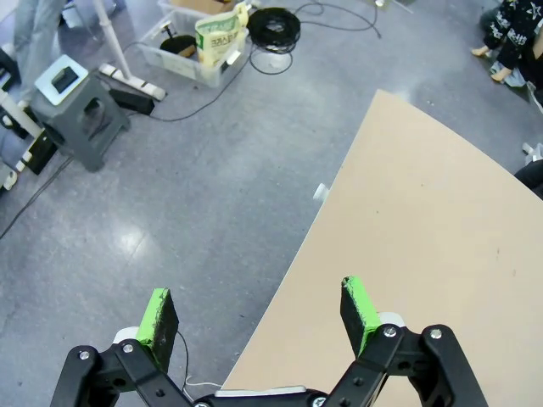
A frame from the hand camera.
* **point 126,23 distance from viewpoint:** 1.8 metres.
* **the green packet at 212,38 camera depth:** 1.3 metres.
* **the grey step stool at 81,105 compared to the tan table at 425,254, nearer:** The tan table.
* **Euclidean point 149,281–point 48,252:** 0.7 metres.
* **nearer the camera, point 457,28 or point 149,281:** Point 149,281.
* **front-most of point 361,213, point 48,252:** Point 361,213.
* **sensor-to-point 285,180 distance:** 1.5 metres.
